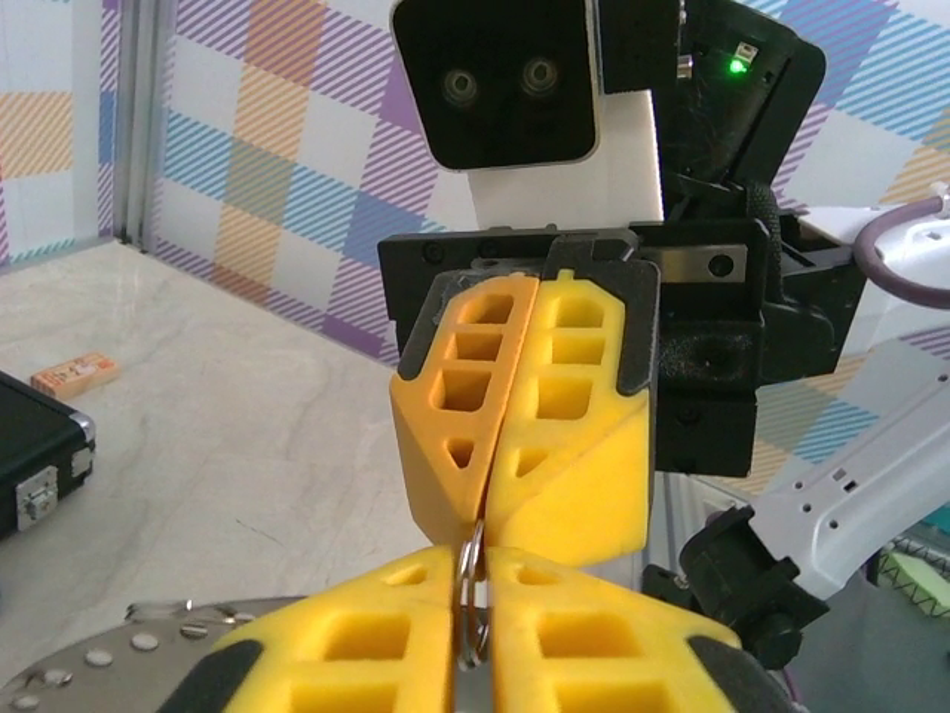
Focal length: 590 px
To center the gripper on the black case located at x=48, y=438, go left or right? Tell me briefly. My answer: left.
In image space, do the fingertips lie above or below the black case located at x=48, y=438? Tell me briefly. In the picture, the fingertips are below the black case located at x=48, y=438.
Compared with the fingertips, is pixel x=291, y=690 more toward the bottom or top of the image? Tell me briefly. Pixel x=291, y=690 is closer to the bottom edge than the fingertips.
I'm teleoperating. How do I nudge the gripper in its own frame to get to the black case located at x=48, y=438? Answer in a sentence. You'd move 10.7 inches to the left, 5.5 inches down and 9.7 inches forward.
